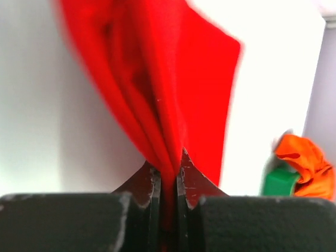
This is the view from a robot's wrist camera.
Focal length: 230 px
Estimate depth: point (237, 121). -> around 37.9 cm
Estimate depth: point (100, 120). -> around 20.3 cm
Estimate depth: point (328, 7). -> around 55.9 cm
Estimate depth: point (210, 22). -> around 27.3 cm
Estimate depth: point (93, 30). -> around 15.6 cm
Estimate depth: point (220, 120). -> around 28.6 cm
